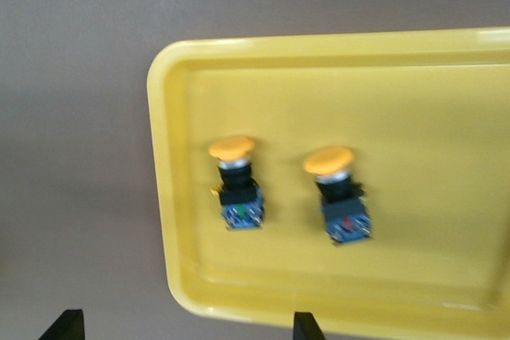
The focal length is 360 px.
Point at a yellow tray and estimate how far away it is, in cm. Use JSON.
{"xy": [416, 101], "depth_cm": 27.7}
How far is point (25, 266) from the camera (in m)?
0.44
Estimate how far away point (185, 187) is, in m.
0.34
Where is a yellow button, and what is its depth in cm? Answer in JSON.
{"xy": [330, 161], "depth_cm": 28.1}
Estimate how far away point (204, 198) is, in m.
0.35
